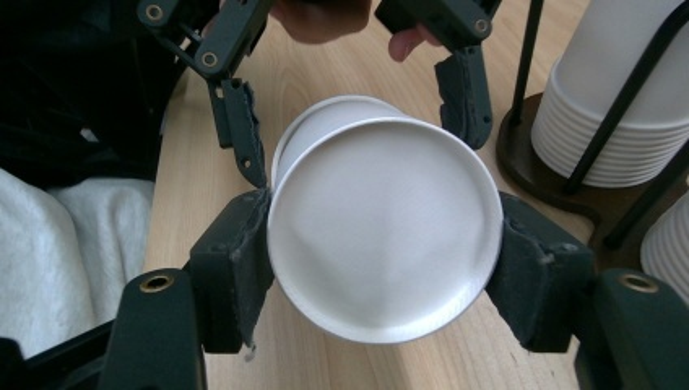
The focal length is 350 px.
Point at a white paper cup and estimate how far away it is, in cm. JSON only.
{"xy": [385, 215], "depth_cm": 8.0}
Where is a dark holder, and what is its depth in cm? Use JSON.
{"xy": [611, 213], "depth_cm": 19.7}
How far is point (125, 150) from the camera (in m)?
0.33
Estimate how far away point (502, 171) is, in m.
0.24
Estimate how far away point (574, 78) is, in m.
0.18
